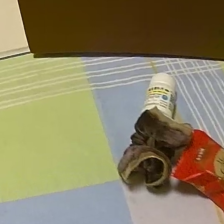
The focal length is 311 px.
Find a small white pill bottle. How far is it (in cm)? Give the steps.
Pixel: (161, 95)
Opposite edges: (146, 91), (176, 97)
Apparent size = sqrt((176 - 146)^2 + (97 - 91)^2) = 31 px
Physical size ≈ 2.8 cm
Distance from the camera = focal length * physical size / apparent size = 311 * 2.8 / 31 = 28.1 cm
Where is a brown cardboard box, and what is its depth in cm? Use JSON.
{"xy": [179, 13], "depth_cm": 27.0}
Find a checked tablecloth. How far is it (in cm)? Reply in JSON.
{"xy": [17, 134], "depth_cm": 27.6}
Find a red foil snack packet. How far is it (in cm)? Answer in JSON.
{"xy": [212, 176], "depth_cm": 22.1}
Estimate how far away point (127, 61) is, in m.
0.322
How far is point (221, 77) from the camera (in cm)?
31.4
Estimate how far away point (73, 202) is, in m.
0.246
